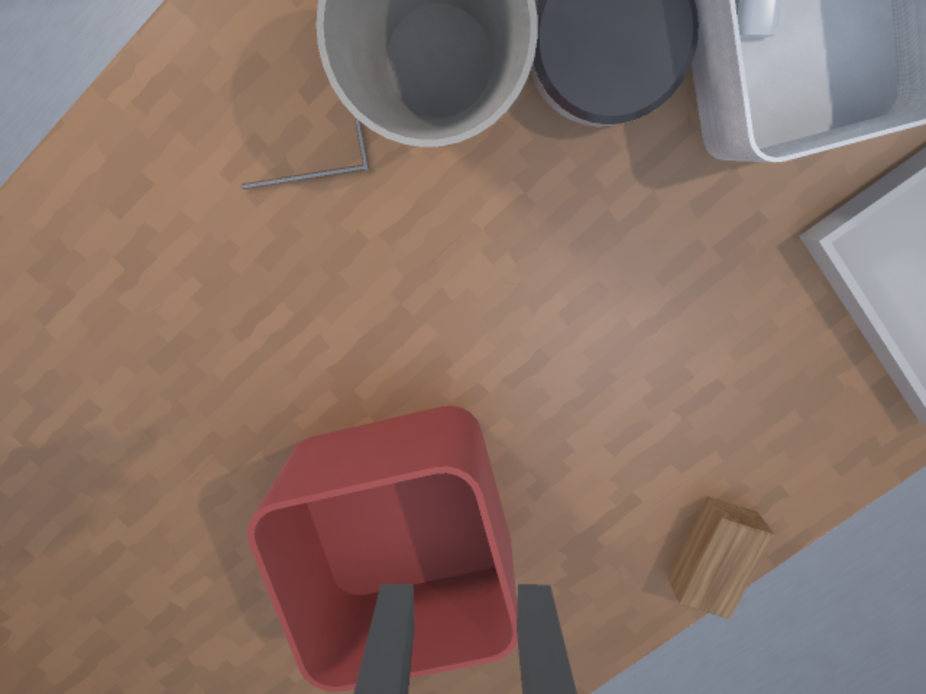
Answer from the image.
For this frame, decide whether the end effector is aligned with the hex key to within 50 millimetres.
no

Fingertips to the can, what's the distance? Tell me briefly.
297 millimetres away.

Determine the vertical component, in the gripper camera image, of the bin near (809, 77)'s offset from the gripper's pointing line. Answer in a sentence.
Go 109 millimetres up.

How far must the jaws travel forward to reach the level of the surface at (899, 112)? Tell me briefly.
The surface at (899, 112): 279 millimetres.

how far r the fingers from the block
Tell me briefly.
Around 348 millimetres, I'd say.

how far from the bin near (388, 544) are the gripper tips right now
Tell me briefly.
Looks like 344 millimetres.

